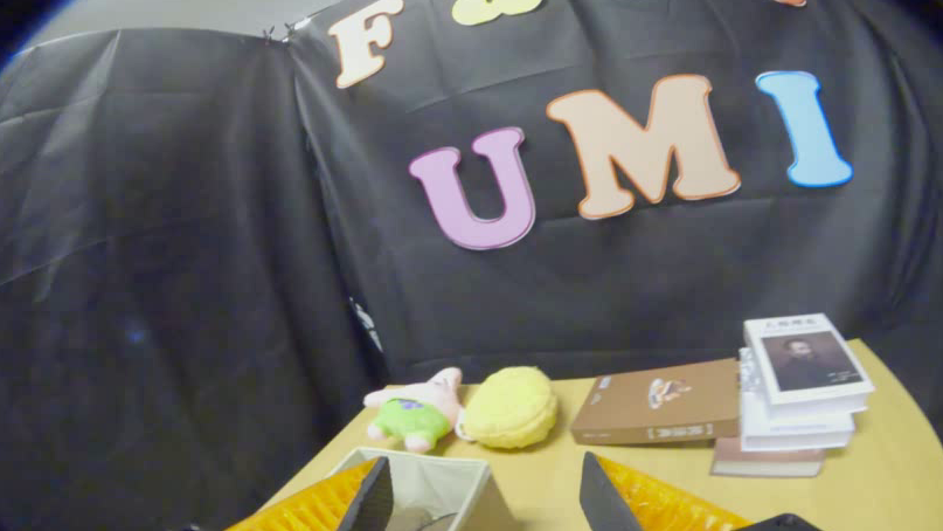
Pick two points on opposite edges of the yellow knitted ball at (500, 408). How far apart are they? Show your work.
Real size ≈ 15.3 cm
Edges: (465, 408), (556, 408)
Size in the image = 556 - 465 = 91 px
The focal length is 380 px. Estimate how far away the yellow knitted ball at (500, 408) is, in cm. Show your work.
Depth = focal length · real size / size in the image = 380 · 15.3 / 91 = 63.9 cm
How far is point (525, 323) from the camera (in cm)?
98.9
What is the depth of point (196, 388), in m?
0.599
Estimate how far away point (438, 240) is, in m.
0.989
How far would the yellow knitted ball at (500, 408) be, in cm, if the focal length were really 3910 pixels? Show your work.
Depth = focal length · real size / size in the image = 3910 · 15.3 / 91 = 657.4 cm
